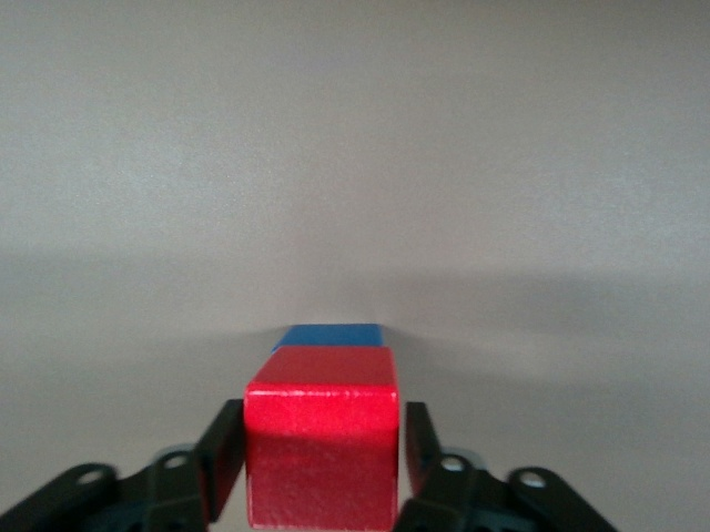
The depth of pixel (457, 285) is 0.23 m.
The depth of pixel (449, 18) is 0.22 m.
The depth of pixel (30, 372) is 0.24 m.
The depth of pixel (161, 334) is 0.24 m.
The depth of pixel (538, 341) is 0.23 m.
